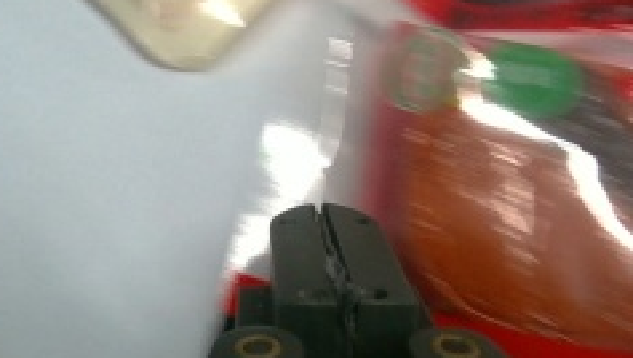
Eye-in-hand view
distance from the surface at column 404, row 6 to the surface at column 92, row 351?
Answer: 11.6 centimeters.
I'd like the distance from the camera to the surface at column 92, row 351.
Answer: 12.1 centimeters.
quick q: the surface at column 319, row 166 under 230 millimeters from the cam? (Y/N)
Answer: Y.
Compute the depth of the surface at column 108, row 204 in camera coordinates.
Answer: 13.5 centimeters.
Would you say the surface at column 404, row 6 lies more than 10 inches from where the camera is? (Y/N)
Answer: N.
